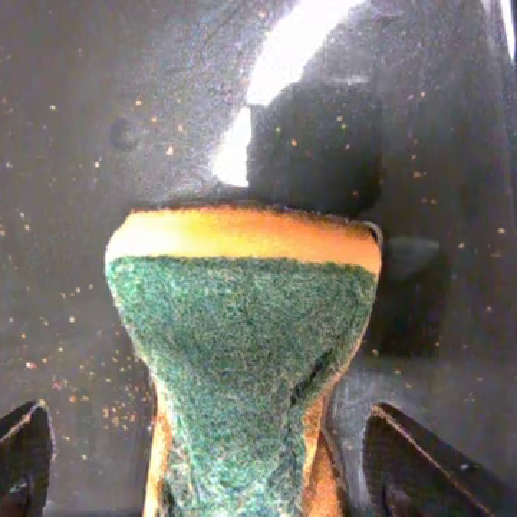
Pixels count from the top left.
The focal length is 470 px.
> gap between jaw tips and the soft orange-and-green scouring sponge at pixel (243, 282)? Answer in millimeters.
31 millimeters
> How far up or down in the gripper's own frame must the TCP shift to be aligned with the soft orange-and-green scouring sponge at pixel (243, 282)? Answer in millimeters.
up 29 millimeters
